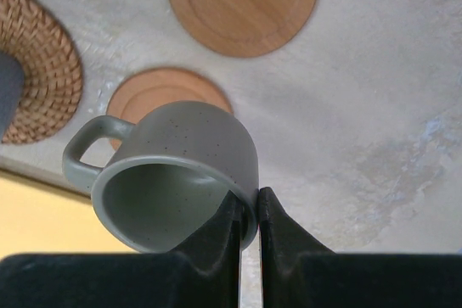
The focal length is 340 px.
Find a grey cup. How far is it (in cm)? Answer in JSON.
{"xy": [177, 163], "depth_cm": 11.7}
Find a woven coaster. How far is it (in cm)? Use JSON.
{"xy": [13, 23], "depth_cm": 19.1}
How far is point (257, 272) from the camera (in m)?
0.35
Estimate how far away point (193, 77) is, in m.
0.22
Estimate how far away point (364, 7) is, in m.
0.21
